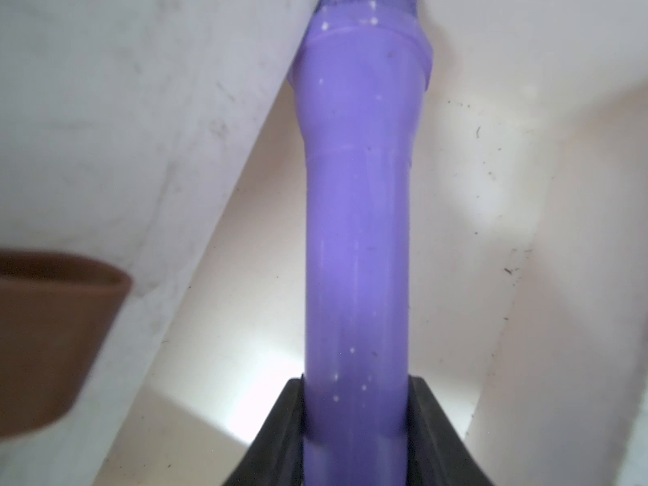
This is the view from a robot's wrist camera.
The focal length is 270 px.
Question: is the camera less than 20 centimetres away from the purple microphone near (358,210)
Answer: Yes

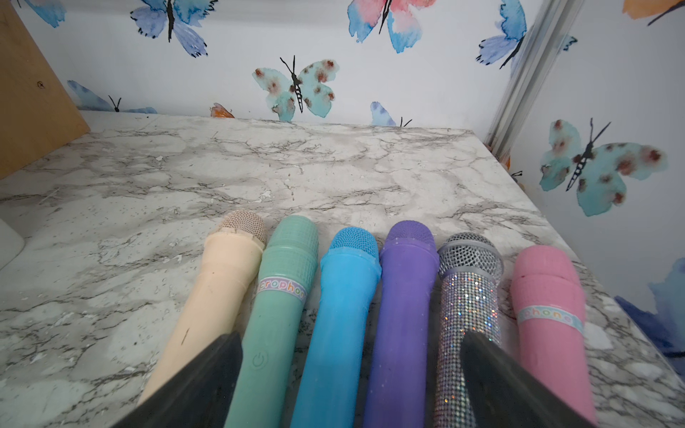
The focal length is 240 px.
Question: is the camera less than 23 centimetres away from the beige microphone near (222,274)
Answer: Yes

